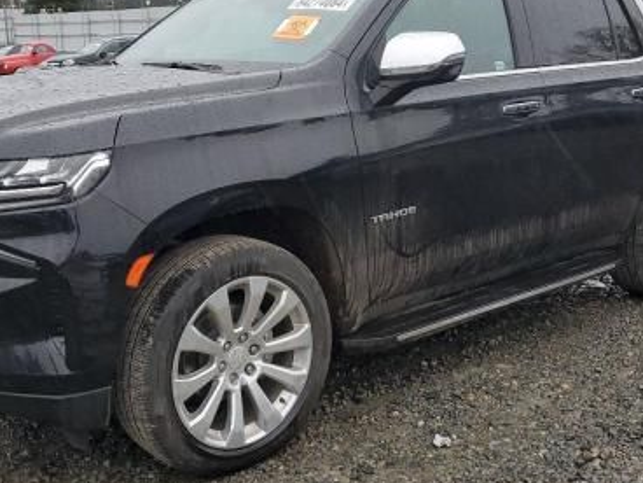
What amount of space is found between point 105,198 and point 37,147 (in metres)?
0.25

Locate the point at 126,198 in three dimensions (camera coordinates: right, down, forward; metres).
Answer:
(-0.61, -0.13, 2.75)

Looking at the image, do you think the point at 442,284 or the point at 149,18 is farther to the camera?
the point at 149,18

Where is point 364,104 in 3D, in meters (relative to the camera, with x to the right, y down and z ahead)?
(0.16, -0.52, 3.38)

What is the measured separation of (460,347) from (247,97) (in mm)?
1969

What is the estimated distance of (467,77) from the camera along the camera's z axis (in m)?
3.78

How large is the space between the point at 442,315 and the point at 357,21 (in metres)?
1.27

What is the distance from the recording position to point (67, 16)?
45616 millimetres

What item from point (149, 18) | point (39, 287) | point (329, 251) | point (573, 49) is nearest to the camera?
point (39, 287)

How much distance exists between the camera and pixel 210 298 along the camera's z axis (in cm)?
296

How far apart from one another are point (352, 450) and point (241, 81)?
1.45 metres

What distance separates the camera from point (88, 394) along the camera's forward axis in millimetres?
2798

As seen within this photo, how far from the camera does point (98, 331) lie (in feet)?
9.04

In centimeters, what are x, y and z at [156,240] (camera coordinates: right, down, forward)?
(-53, 0, 283)

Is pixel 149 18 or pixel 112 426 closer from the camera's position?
pixel 112 426

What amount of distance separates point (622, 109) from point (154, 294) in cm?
275

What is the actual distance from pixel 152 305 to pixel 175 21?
2.09 metres

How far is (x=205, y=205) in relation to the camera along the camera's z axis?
2.94m

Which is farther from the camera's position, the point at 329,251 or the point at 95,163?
the point at 329,251

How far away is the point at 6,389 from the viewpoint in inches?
109

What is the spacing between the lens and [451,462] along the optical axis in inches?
130

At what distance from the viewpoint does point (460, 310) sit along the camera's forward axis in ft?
12.6

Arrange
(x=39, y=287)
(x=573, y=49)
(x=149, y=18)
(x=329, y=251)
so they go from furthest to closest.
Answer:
(x=149, y=18) > (x=573, y=49) > (x=329, y=251) > (x=39, y=287)
